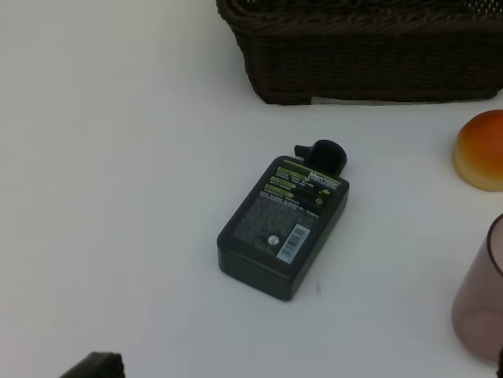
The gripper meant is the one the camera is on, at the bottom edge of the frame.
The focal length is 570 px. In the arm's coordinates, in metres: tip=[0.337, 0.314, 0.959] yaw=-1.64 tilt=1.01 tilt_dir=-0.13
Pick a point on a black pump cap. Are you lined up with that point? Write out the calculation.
Black pump cap: at (325, 155)
Where the gripper would land if lowered vertically: below the picture
Offset right in the picture ~ 0.047 m
Offset up in the picture ~ 0.264 m
Picture right, in the arm's axes = (cos(yaw), sin(yaw)) = (cos(-1.64), sin(-1.64)) = (-0.069, -0.998)
Picture up, in the arm's axes = (-sin(yaw), cos(yaw)) = (0.998, -0.069)
Move = offset right * picture right + offset up * picture up = 0.047 * (-0.069, -0.998) + 0.264 * (0.998, -0.069) = (0.260, -0.065) m
New position = tip + move = (0.337, 0.314) + (0.260, -0.065) = (0.597, 0.249) m
Length of the move = sqrt(0.260**2 + (-0.065)**2) = 0.268 m
Lined up (within 0.02 m)? 0.268 >= 0.02, so no
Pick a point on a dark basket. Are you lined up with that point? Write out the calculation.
Dark basket: at (388, 51)
Where the gripper would land if lowered vertically: below the picture
Offset right in the picture ~ 0.096 m
Offset up in the picture ~ 0.345 m
Picture right, in the arm's axes = (cos(yaw), sin(yaw)) = (cos(-1.64), sin(-1.64)) = (-0.069, -0.998)
Picture up, in the arm's axes = (-sin(yaw), cos(yaw)) = (0.998, -0.069)
Move = offset right * picture right + offset up * picture up = 0.096 * (-0.069, -0.998) + 0.345 * (0.998, -0.069) = (0.338, -0.120) m
New position = tip + move = (0.337, 0.314) + (0.338, -0.120) = (0.675, 0.194) m
Length of the move = sqrt(0.338**2 + (-0.120)**2) = 0.359 m
Lined up (within 0.02 m)? 0.359 >= 0.02, so no
